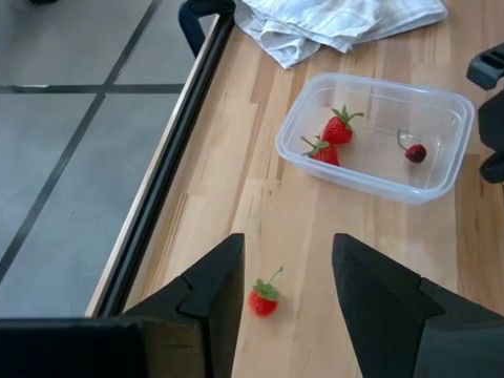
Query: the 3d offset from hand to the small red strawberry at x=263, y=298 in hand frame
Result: left: 0.5 inches, then down: 5.7 inches, then forward: 6.5 inches
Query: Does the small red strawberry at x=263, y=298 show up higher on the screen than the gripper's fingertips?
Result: no
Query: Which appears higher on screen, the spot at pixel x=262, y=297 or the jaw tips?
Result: the jaw tips
